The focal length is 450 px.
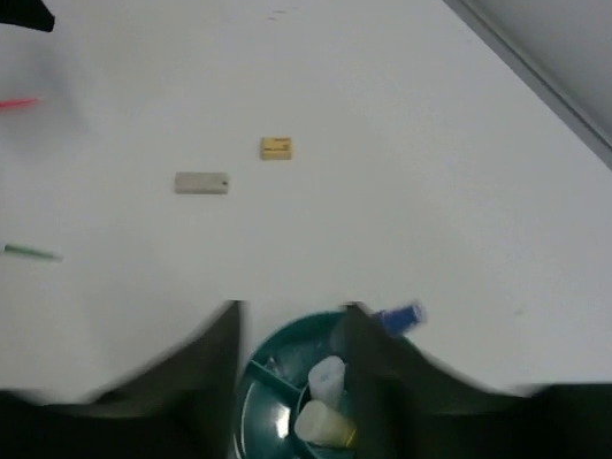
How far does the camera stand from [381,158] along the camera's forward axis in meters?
0.513

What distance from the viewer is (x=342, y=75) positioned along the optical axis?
0.567 metres

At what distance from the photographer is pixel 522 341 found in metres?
0.426

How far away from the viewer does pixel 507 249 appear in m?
0.471

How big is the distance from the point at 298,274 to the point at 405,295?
10.6cm

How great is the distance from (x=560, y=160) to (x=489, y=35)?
0.720 feet

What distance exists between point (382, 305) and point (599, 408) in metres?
0.407

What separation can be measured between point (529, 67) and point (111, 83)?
539 mm

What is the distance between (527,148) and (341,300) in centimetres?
29.6

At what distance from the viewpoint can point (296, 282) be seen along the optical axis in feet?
1.432

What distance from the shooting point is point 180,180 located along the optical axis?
47.3cm

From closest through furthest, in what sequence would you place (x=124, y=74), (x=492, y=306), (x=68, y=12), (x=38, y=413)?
(x=38, y=413) → (x=492, y=306) → (x=124, y=74) → (x=68, y=12)

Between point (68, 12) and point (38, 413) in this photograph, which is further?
point (68, 12)

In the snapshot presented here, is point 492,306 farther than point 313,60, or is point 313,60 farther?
point 313,60

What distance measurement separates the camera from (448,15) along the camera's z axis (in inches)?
24.97

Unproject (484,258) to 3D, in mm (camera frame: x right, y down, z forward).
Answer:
(183, 30, 463)

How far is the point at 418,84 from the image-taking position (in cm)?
56.8

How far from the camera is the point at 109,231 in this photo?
0.448 m

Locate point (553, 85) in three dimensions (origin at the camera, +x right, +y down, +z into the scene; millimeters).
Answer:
(327, -190, 605)

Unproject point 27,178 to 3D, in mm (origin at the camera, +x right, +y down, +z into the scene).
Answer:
(-292, -53, 469)

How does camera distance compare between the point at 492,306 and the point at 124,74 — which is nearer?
the point at 492,306

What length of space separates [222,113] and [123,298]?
23.8 cm

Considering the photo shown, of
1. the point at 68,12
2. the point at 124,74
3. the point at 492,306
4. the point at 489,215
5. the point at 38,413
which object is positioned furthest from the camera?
the point at 68,12
